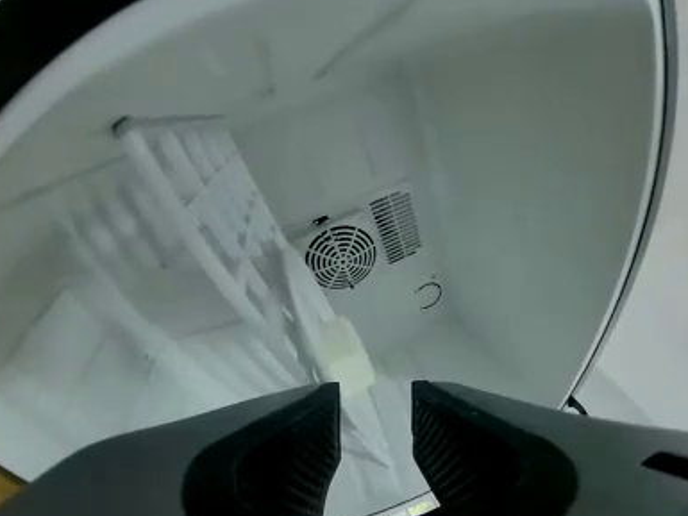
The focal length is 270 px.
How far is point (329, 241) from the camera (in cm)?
27.6
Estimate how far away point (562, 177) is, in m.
0.161
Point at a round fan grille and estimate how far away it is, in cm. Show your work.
Location: (336, 258)
Endpoints: (319, 233), (364, 278)
Size in the image = √((364 − 319)² + (278 − 233)²) = 64 px
True size ≈ 7.2 cm
Depth = focal length × true size ÷ size in the image = 270 × 7.2 ÷ 64 = 30.4 cm
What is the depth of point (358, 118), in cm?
23.2
